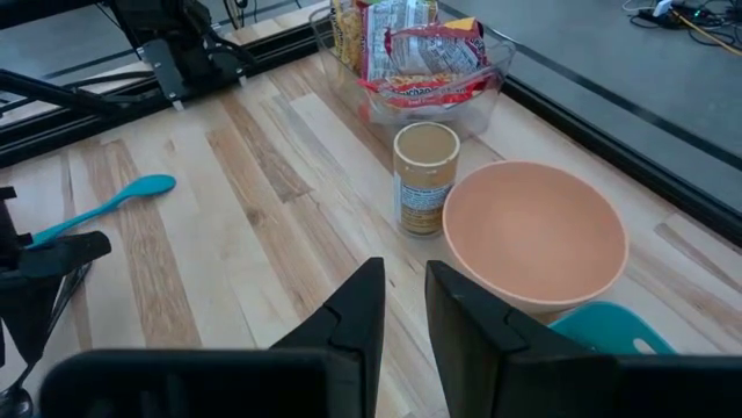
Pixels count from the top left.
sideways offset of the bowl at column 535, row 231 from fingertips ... Right by 0.155 m.
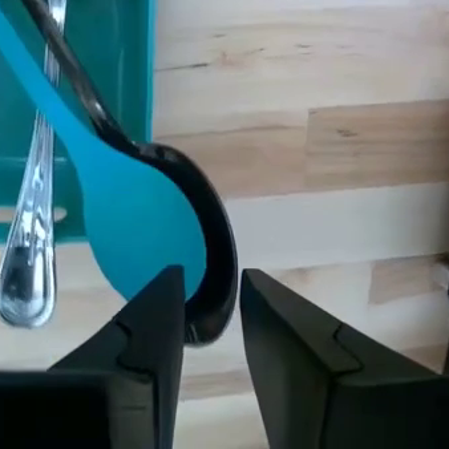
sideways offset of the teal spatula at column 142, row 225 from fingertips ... Left by 0.021 m.
